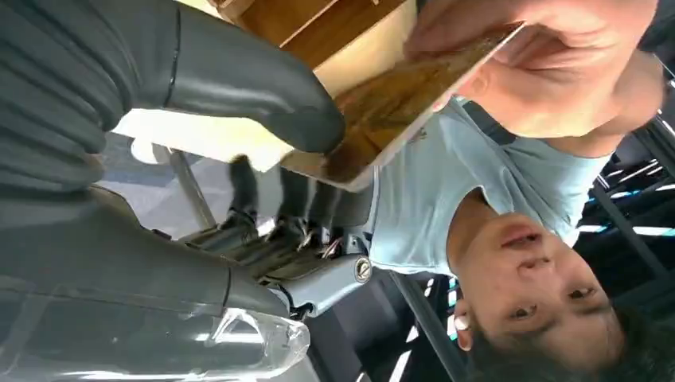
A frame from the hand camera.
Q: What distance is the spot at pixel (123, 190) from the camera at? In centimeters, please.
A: 175.9 centimeters
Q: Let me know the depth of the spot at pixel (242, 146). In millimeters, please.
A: 640 millimeters
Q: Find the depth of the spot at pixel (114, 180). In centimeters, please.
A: 165.4 centimeters
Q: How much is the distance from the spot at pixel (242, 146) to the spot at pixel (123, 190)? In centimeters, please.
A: 145.3 centimeters
